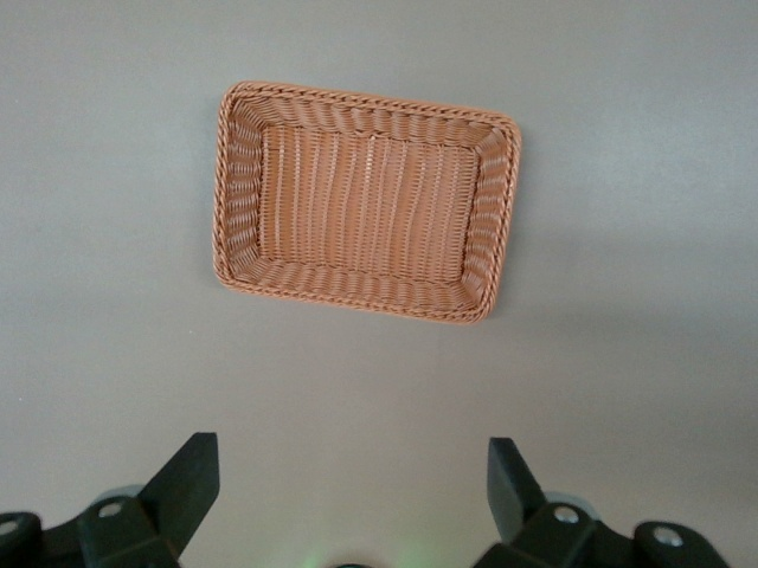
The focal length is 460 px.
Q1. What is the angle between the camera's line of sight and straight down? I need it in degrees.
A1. 11 deg

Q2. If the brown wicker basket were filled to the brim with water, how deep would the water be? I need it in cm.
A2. 5 centimeters

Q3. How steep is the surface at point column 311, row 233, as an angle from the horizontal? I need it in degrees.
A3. 2 deg

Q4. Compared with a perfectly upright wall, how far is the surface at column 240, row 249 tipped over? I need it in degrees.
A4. 25 deg

